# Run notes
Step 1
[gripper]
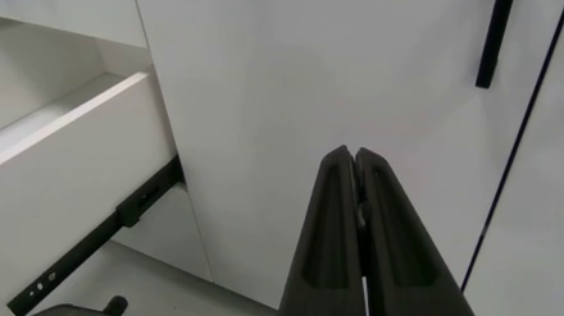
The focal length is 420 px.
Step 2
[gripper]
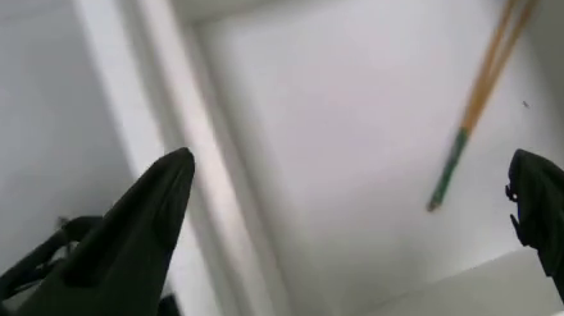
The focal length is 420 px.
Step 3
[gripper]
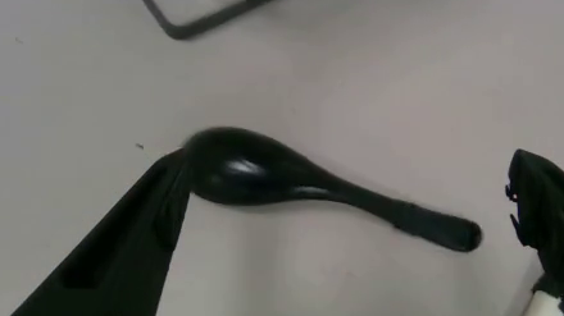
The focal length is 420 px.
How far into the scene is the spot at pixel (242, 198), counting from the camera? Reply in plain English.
The camera is 20.0 cm from the spot at pixel (242, 198).
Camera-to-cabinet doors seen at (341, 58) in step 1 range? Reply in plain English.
Estimated at 36.3 cm.
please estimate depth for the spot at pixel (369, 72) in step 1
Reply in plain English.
The depth is 35.6 cm.
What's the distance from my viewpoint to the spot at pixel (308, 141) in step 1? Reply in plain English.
Close to 43.8 cm.
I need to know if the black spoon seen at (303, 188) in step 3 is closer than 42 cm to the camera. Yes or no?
Yes
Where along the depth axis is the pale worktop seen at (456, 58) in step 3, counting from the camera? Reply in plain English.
It's 26.4 cm away.
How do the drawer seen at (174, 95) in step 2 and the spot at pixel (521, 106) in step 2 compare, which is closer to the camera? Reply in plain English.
Going with the drawer seen at (174, 95) in step 2.
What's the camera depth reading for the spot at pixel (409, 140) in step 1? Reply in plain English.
About 37.4 cm from the camera.
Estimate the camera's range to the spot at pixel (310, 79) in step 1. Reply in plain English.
Depth: 39.3 cm.
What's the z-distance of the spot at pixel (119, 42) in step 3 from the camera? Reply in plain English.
Around 22.7 cm.
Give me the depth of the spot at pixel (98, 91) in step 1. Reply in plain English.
The spot at pixel (98, 91) in step 1 sits about 77.4 cm away.
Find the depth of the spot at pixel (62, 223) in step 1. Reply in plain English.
Depth: 47.3 cm.
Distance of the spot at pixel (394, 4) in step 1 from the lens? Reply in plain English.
About 31.4 cm.
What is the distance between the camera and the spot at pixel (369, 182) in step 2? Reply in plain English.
Roughly 35.7 cm.
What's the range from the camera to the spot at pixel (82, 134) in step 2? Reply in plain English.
74.1 cm, roughly.
